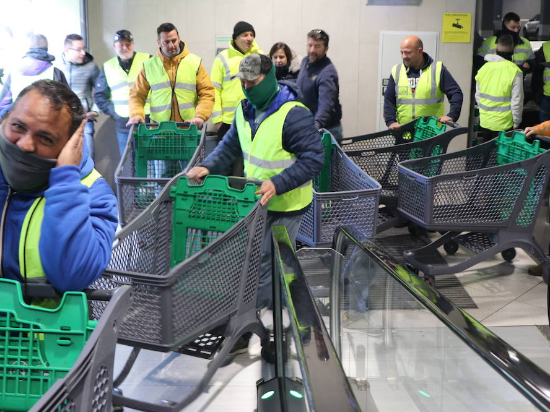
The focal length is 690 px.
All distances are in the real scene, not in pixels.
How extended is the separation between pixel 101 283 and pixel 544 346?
9.24ft

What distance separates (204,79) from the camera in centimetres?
659

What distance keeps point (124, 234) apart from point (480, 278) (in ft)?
10.5

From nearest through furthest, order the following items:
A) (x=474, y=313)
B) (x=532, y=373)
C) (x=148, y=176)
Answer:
(x=532, y=373) < (x=474, y=313) < (x=148, y=176)

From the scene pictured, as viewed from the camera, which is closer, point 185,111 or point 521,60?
point 185,111

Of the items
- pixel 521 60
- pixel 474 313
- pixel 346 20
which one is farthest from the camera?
pixel 521 60

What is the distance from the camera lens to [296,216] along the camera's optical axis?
13.5ft

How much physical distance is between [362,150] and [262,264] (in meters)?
1.95

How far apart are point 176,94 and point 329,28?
2.70 m

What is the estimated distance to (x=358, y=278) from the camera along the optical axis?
425 centimetres

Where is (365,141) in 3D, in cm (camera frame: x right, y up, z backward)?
(100, 71, -764)

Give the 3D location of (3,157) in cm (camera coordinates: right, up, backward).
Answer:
(-82, 15, -207)

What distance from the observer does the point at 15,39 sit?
6827 millimetres

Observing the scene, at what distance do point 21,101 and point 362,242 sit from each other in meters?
1.65

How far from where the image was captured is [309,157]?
3.89m

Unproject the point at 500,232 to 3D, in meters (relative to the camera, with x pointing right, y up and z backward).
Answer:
(1.62, -0.19, -5.00)

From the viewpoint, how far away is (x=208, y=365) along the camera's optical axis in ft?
11.3

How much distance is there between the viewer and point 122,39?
7.31 m

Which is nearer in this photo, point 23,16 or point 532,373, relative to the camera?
point 532,373

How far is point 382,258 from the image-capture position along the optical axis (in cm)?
280

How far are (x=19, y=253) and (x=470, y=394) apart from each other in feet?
7.98

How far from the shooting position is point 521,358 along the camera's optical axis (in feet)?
5.77

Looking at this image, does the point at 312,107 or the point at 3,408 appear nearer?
the point at 3,408
